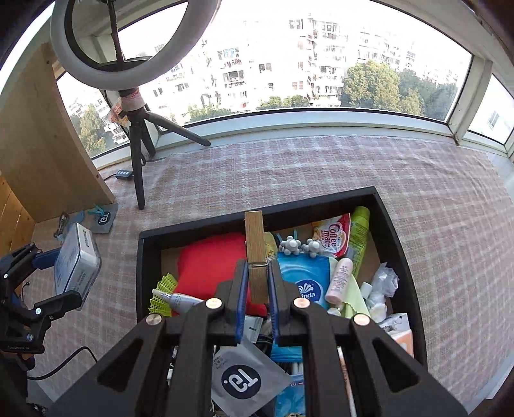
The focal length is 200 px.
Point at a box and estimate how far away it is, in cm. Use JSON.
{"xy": [157, 243], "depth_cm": 26.7}
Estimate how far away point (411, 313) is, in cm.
16.3
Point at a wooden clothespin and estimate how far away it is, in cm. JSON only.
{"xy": [256, 248], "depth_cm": 12.0}
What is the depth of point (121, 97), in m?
0.19
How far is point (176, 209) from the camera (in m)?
0.32
